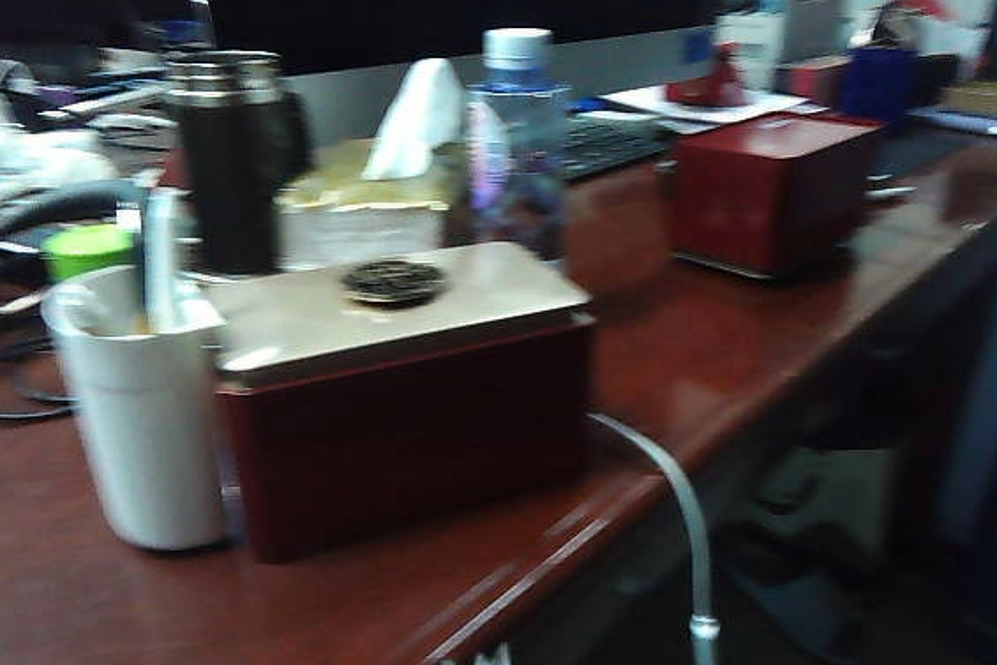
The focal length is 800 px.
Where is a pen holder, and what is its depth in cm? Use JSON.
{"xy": [140, 415], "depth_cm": 30.3}
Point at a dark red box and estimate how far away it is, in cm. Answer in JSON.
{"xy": [406, 415], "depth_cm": 32.4}
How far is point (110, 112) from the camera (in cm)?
101.3
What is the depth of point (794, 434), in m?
0.494
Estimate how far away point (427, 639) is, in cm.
29.3
